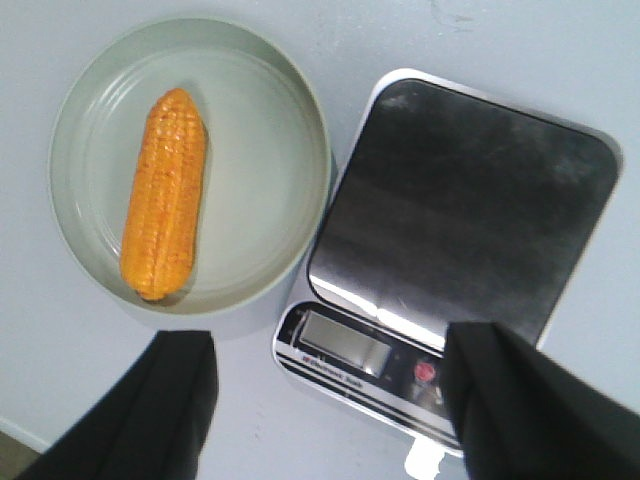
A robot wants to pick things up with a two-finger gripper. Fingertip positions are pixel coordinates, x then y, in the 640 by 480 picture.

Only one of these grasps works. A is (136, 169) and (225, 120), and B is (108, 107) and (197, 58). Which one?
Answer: A

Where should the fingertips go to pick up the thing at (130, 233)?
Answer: [[125, 196], [226, 205]]

